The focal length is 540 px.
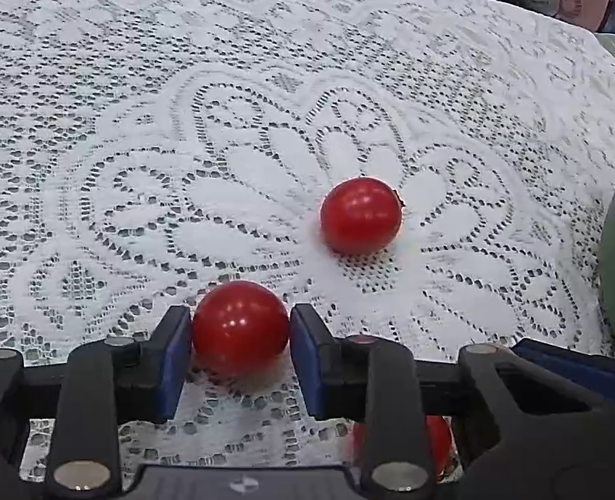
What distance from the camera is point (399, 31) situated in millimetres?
361

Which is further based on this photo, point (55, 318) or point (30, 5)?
point (30, 5)

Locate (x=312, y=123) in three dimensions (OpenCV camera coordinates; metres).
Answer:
(0.003, -0.062, 0.261)

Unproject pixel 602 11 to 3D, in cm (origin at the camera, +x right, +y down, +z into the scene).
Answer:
(118.8, -88.0, 174.2)

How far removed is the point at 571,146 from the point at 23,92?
1.113ft

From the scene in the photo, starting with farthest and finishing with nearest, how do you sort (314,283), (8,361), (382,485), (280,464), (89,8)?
(89,8) > (314,283) > (280,464) > (8,361) > (382,485)

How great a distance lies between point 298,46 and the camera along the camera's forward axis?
11.97 inches

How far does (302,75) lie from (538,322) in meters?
0.177

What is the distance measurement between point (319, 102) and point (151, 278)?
142 mm

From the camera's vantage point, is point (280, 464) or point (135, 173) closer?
point (280, 464)

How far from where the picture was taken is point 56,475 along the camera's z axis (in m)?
0.061

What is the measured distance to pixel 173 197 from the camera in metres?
0.206

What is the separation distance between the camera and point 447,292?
221 millimetres

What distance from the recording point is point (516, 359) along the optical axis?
98mm

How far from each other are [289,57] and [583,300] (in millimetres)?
207

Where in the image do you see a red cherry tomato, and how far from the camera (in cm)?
(240, 338), 14.6 cm

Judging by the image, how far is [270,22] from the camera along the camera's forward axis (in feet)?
1.028

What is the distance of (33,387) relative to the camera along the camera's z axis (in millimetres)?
89
